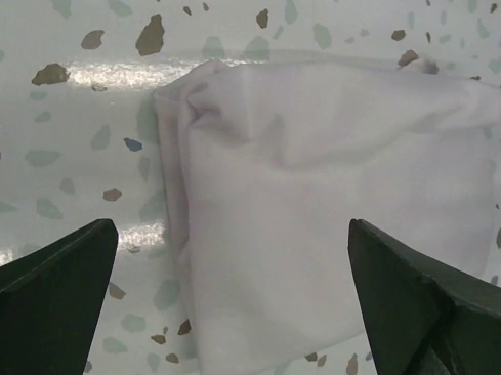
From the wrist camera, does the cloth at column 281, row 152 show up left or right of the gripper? Right.
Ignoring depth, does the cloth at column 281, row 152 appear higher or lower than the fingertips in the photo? Higher.
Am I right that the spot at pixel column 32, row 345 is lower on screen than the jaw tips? Yes.
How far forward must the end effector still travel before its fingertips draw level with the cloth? 87 mm.
